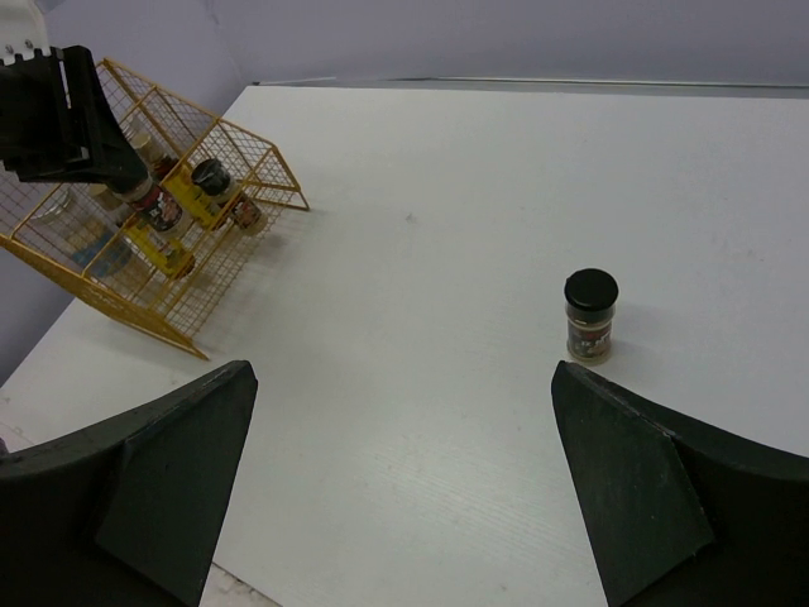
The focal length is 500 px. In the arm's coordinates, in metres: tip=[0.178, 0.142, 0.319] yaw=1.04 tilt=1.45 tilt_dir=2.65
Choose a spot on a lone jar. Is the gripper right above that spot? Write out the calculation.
Lone jar: pixel (590, 312)
Going straight down, the gripper lands at: (517, 537)
Error right in the image ≈ 0.084 m
Error up in the image ≈ 0.145 m
Image right, in the arm's axes = (cos(yaw), sin(yaw)) = (cos(1.04), sin(1.04)) = (0.506, 0.862)
Image up, in the arm's axes = (-sin(yaw), cos(yaw)) = (-0.862, 0.506)
Move = error right × image right + error up × image up = 0.084 × (0.506, 0.862) + 0.145 × (-0.862, 0.506) = (-0.082, 0.146) m
Target = tip + move = (0.178, 0.142) + (-0.082, 0.146) = (0.096, 0.288) m
Distance to move = √((-0.082)² + 0.146²) = 0.167 m
Lined up (within 0.02 m)? 0.167 ≥ 0.02, so no
